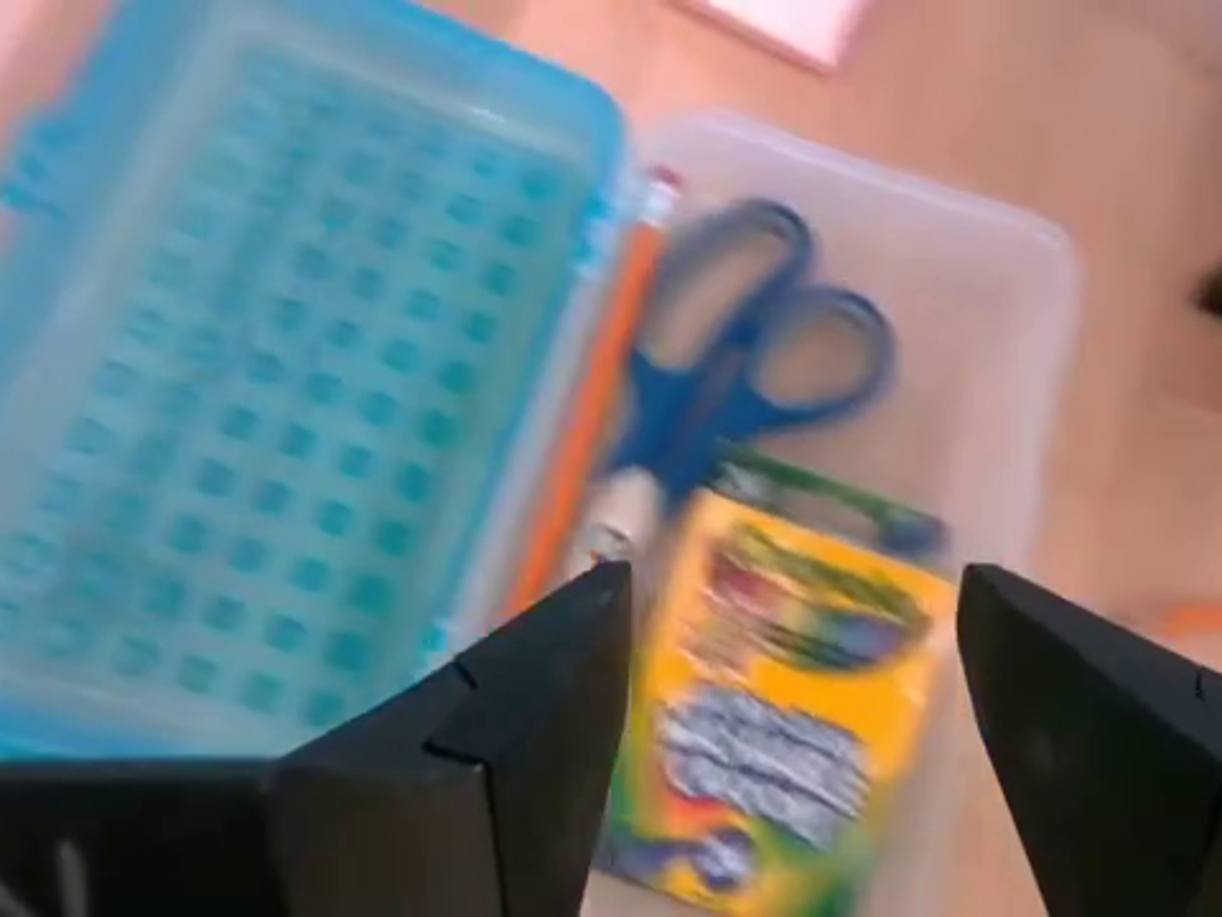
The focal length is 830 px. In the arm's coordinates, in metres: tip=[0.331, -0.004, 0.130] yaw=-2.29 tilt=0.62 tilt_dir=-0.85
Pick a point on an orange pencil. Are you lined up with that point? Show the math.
Orange pencil: at (579, 419)
Going straight down, the gripper lands at: (724, 649)
Gap right in the picture: about -0.041 m
Gap up in the picture: about 0.066 m
Picture right, in the arm's axes = (cos(yaw), sin(yaw)) = (cos(-2.29), sin(-2.29)) = (-0.659, -0.752)
Picture up, in the arm's axes = (-sin(yaw), cos(yaw)) = (0.752, -0.659)
Move = gap right * picture right + gap up * picture up = -0.041 * (-0.659, -0.752) + 0.066 * (0.752, -0.659) = (0.077, -0.013) m
Target = tip + move = (0.331, -0.004) + (0.077, -0.013) = (0.408, -0.017) m
Distance to move = sqrt(0.077^2 + (-0.013)^2) = 0.078 m
Lined up (within 0.02 m)? 0.078 >= 0.02, so no
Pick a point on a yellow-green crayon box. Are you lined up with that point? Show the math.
Yellow-green crayon box: at (775, 701)
Going straight down, the gripper lands at: (724, 649)
Gap right in the picture: about 0.013 m
Gap up in the picture: about -0.013 m
Picture right, in the arm's axes = (cos(yaw), sin(yaw)) = (cos(-2.29), sin(-2.29)) = (-0.659, -0.752)
Picture up, in the arm's axes = (-sin(yaw), cos(yaw)) = (0.752, -0.659)
Move = gap right * picture right + gap up * picture up = 0.013 * (-0.659, -0.752) + (-0.013) * (0.752, -0.659) = (-0.018, -0.001) m
Target = tip + move = (0.331, -0.004) + (-0.018, -0.001) = (0.313, -0.005) m
Distance to move = sqrt((-0.018)^2 + (-0.001)^2) = 0.018 m
Lined up (within 0.02 m)? 0.018 < 0.02, so yes
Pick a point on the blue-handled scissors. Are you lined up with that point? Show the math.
Blue-handled scissors: at (752, 345)
Going straight down, the gripper lands at: (724, 649)
Gap right in the picture: about 0.011 m
Gap up in the picture: about 0.092 m
Picture right, in the arm's axes = (cos(yaw), sin(yaw)) = (cos(-2.29), sin(-2.29)) = (-0.659, -0.752)
Picture up, in the arm's axes = (-sin(yaw), cos(yaw)) = (0.752, -0.659)
Move = gap right * picture right + gap up * picture up = 0.011 * (-0.659, -0.752) + 0.092 * (0.752, -0.659) = (0.062, -0.069) m
Target = tip + move = (0.331, -0.004) + (0.062, -0.069) = (0.393, -0.073) m
Distance to move = sqrt(0.062^2 + (-0.069)^2) = 0.093 m
Lined up (within 0.02 m)? 0.093 >= 0.02, so no
